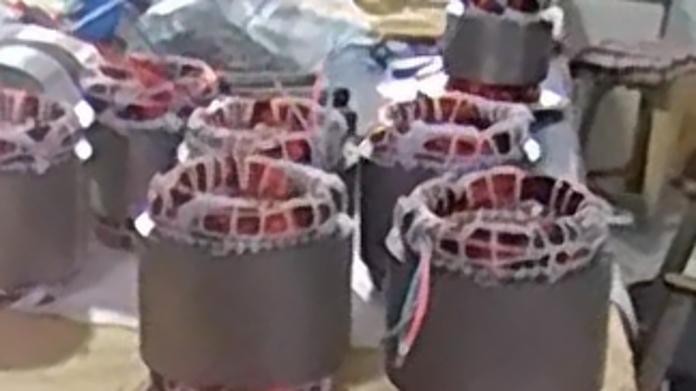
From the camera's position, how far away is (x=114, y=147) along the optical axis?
4.457 ft

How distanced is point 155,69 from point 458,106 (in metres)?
0.295

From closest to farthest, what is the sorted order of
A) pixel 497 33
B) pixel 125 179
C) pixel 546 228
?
1. pixel 546 228
2. pixel 125 179
3. pixel 497 33

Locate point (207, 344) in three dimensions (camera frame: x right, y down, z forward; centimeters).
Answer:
(-10.4, 11.0, 101.9)

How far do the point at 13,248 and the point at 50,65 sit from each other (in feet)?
1.114

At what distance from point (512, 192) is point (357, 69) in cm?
139.5

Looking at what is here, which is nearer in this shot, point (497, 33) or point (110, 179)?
point (110, 179)

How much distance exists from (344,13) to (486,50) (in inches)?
12.76

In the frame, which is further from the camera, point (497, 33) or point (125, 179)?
point (497, 33)

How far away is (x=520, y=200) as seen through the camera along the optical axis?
3.501 ft

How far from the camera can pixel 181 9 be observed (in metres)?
2.280

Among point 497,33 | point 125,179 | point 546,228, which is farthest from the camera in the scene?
point 497,33

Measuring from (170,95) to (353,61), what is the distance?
3.644ft

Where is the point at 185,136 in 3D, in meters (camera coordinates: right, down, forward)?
(-0.146, -0.053, 1.252)

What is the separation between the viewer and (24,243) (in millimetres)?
1263

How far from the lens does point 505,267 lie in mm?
962

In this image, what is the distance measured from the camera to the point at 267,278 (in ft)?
3.442

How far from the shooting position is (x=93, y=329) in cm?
119.7

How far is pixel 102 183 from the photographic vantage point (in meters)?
1.363

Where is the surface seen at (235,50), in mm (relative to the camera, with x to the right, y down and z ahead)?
(-179, -229, 2213)

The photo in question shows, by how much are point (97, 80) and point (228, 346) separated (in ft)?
1.504

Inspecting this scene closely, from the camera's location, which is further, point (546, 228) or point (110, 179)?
point (110, 179)

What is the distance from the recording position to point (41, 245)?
126.5 centimetres
